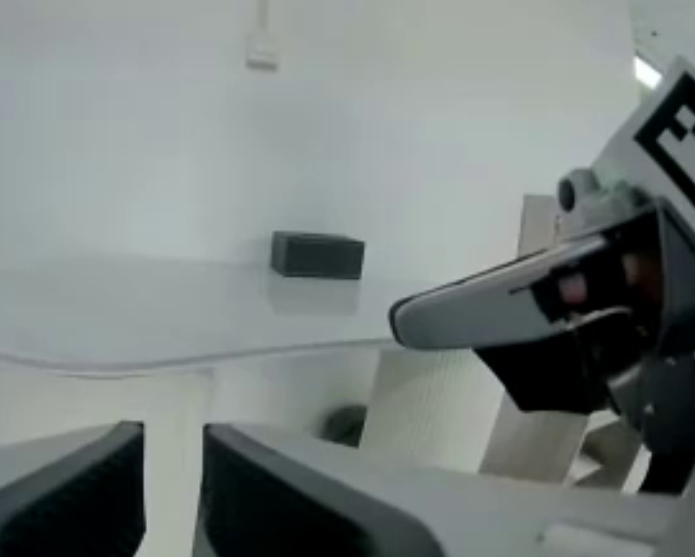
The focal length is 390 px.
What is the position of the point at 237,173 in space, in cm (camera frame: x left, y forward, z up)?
(27.6, 96.8, 27.8)

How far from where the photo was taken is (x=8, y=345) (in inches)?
12.10

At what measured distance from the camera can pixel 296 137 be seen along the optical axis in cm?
102.8

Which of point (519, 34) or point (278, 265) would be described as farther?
point (519, 34)

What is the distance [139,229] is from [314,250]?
0.446 metres

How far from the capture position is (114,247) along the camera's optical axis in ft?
2.788

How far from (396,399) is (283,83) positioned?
2.737 feet

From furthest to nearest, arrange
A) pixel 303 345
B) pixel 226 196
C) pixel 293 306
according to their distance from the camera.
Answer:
pixel 226 196
pixel 293 306
pixel 303 345

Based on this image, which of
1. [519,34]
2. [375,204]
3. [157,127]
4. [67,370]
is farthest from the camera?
[519,34]

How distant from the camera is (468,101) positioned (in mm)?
1296

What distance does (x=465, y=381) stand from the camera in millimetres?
826

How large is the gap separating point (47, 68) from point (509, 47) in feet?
5.050

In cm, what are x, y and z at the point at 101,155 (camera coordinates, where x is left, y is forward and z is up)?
(58.7, 78.6, 30.9)

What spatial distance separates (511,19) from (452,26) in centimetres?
32.8

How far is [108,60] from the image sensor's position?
2.443 ft

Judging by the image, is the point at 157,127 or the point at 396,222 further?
the point at 396,222

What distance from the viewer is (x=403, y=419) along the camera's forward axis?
0.863m

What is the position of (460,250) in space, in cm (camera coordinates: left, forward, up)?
(-37.9, 138.2, 9.0)

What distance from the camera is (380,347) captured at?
614mm

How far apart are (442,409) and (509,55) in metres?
1.250

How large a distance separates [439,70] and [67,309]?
1268 mm

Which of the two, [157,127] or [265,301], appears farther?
[157,127]

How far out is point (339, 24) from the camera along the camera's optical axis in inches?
40.57
